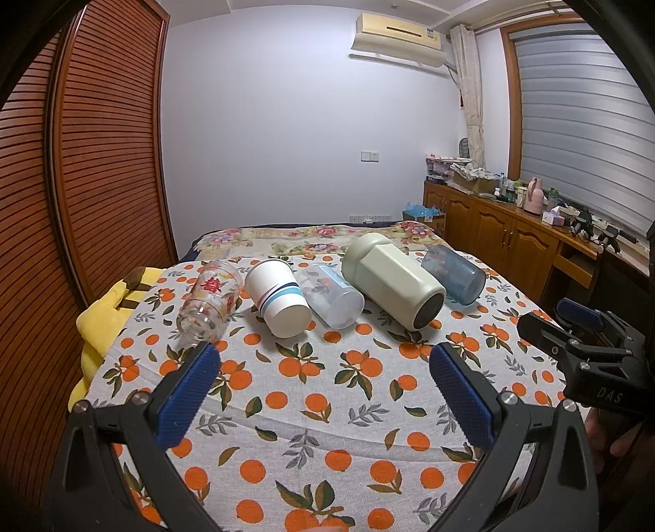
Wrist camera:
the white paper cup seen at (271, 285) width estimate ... 2.1 inches.
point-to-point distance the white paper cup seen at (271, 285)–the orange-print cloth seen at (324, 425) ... 6.6 inches.
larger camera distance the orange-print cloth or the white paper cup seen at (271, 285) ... The white paper cup.
